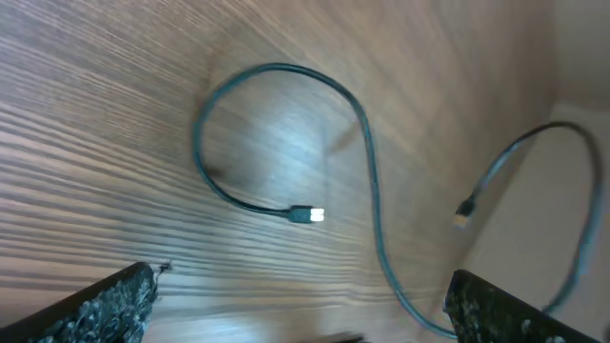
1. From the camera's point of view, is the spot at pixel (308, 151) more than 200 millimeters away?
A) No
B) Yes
B
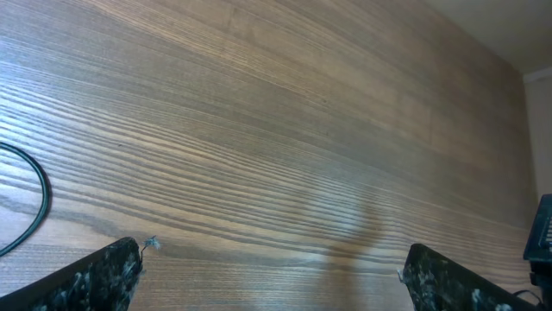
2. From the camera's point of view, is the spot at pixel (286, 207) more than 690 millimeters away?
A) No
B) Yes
A
